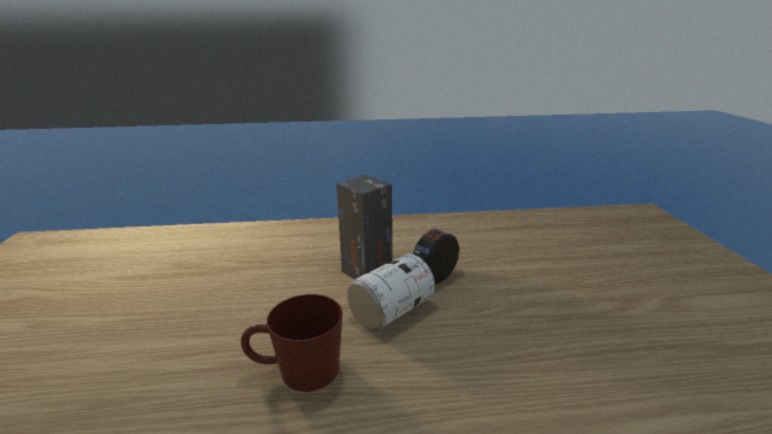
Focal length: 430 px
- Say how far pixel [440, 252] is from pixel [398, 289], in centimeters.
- 12.1 cm.
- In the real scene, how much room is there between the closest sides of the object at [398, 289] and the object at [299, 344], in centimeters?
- 5.5 cm.
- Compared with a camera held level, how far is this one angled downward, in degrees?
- 25 degrees.
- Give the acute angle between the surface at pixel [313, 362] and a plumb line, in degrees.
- 6 degrees.
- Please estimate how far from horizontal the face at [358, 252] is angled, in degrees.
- 90 degrees.
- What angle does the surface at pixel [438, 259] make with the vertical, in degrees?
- 0 degrees.
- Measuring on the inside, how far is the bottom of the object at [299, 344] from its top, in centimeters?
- 7.9 cm.
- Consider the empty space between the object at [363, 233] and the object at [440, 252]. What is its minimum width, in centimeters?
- 4.4 cm.
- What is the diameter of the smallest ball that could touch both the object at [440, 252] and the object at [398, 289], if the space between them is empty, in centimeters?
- 1.5 cm.
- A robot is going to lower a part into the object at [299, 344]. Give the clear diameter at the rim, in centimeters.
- 8.3 cm.
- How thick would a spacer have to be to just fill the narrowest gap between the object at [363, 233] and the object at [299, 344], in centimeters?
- 14.6 cm.
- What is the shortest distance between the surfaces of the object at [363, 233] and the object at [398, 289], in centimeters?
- 3.7 cm.
